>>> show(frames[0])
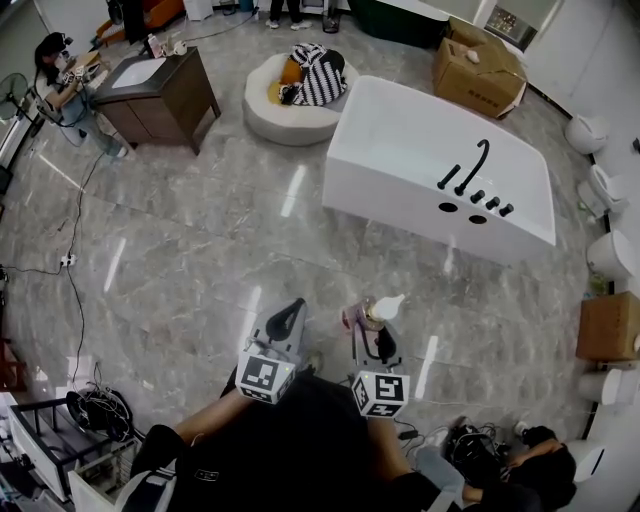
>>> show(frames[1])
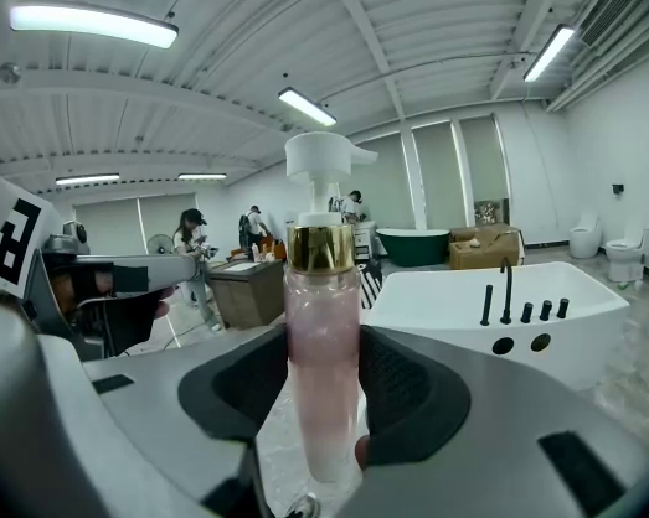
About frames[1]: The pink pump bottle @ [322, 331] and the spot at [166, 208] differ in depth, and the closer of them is the pink pump bottle @ [322, 331].
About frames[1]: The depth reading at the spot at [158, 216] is 4.01 m.
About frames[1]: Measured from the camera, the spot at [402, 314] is 0.99 m away.
